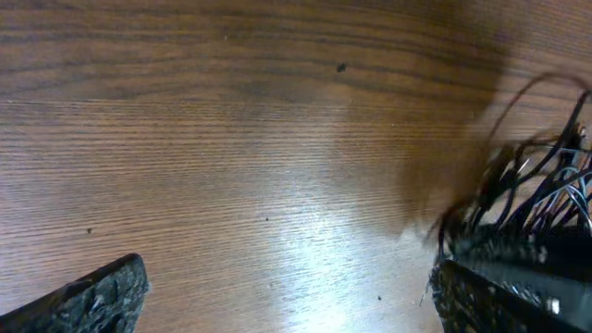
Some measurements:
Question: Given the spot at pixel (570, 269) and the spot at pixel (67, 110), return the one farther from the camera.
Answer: spot at pixel (570, 269)

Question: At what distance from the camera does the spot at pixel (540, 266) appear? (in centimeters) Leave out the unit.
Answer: 16.7

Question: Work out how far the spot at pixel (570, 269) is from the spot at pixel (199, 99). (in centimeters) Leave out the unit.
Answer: 20.7

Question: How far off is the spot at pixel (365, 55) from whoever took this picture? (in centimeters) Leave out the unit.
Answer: 15.0

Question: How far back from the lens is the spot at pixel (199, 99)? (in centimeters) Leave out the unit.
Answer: 12.9

